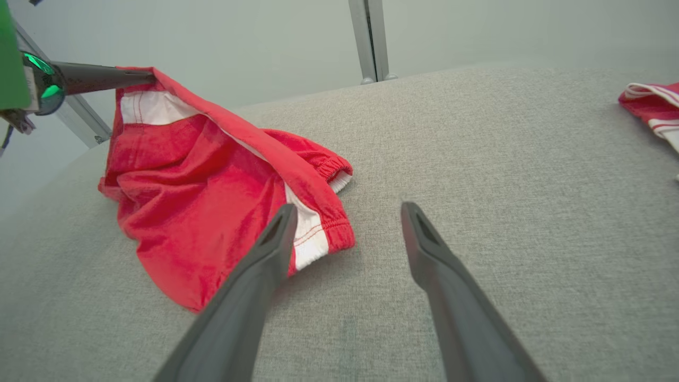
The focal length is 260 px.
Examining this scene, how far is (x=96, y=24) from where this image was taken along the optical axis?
69.4 centimetres

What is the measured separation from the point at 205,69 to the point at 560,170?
87.6cm

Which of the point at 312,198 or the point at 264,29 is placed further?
the point at 264,29

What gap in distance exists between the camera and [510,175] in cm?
19.7

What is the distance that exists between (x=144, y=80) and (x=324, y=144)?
0.20 m

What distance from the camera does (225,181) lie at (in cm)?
24.4

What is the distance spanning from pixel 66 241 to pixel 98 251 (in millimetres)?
74

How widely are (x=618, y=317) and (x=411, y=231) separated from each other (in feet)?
0.43

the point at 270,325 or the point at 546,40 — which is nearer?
the point at 270,325

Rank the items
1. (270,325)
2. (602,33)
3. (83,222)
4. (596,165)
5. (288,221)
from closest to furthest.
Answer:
(288,221)
(270,325)
(596,165)
(83,222)
(602,33)

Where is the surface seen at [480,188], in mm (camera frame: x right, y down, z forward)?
(106, -1, 196)

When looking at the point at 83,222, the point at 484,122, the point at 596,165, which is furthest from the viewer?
the point at 83,222

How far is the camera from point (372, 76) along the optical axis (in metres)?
0.73

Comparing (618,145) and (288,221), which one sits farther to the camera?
(618,145)

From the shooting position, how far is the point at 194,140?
0.26 metres

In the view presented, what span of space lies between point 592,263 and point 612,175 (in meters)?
0.08

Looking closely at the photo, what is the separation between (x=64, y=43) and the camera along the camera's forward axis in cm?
73.5

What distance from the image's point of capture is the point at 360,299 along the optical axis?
0.16 metres

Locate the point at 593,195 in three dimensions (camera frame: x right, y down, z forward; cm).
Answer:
(17.2, 0.4, 17.1)

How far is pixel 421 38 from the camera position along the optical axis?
25.29 inches

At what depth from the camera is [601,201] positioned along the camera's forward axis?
167 millimetres

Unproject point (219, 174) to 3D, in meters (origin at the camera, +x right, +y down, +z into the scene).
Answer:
(-0.117, -0.015, 0.251)

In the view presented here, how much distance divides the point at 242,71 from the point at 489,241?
797 millimetres
